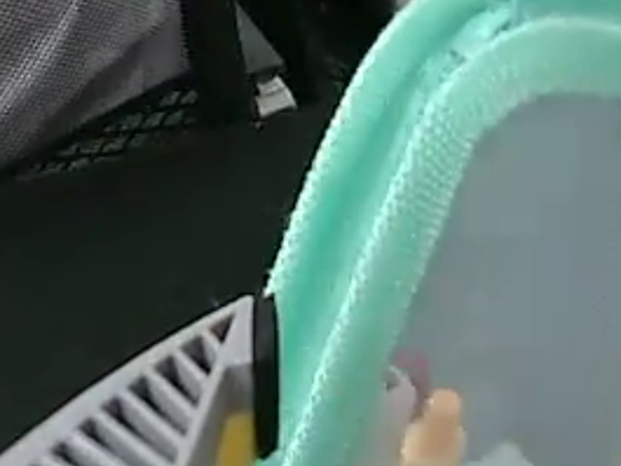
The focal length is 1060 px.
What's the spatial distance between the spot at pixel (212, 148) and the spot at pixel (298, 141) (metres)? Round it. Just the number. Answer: 0.05
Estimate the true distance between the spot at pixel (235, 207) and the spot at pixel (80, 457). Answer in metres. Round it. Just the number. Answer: 0.43
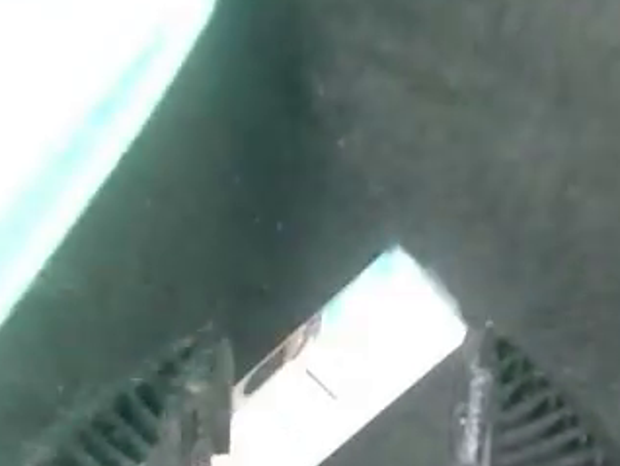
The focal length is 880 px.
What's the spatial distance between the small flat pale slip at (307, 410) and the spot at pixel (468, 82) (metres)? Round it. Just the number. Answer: 0.06
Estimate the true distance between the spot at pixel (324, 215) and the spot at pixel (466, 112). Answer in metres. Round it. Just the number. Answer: 0.03
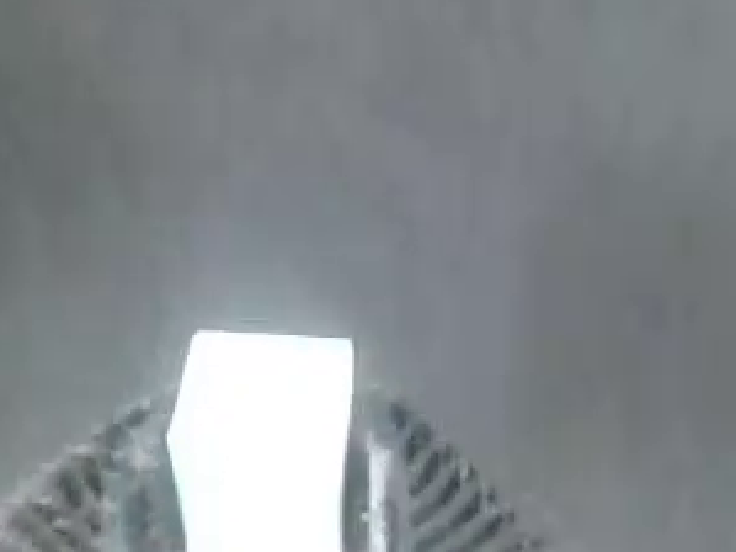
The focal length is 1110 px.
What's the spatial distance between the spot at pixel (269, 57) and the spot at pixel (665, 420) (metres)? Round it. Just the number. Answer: 0.12
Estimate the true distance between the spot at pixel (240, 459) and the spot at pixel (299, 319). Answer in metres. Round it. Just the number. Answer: 0.12
